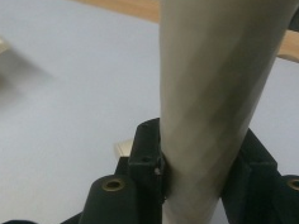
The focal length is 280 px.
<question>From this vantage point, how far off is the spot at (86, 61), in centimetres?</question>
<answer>38.6</answer>
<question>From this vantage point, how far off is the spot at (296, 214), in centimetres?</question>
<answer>5.9</answer>
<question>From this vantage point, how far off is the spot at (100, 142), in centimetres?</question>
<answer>29.3</answer>
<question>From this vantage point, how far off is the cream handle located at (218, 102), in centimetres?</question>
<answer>5.8</answer>
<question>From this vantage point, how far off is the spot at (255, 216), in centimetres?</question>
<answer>7.7</answer>
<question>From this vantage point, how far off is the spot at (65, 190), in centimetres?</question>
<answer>26.0</answer>
